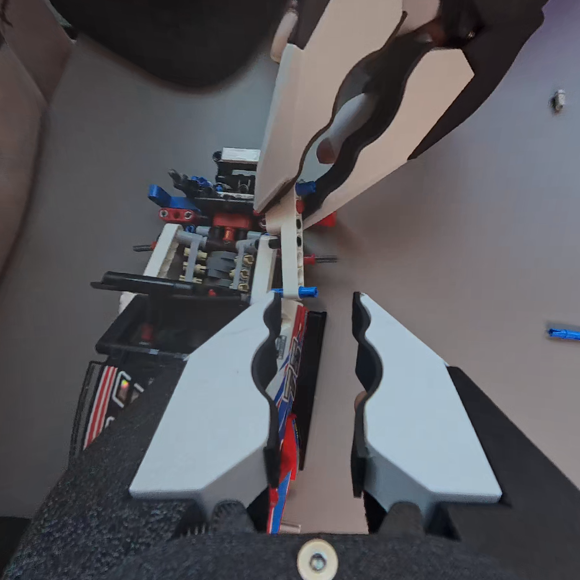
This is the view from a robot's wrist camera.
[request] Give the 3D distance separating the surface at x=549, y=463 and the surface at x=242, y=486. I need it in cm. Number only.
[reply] 6.2
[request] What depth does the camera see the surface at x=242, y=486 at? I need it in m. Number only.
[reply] 0.065
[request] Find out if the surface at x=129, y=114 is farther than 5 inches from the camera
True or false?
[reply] True.
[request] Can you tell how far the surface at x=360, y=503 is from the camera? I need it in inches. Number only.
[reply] 7.3
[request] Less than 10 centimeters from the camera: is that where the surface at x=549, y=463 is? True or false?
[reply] True.
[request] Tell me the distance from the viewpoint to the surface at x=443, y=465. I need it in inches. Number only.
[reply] 2.4
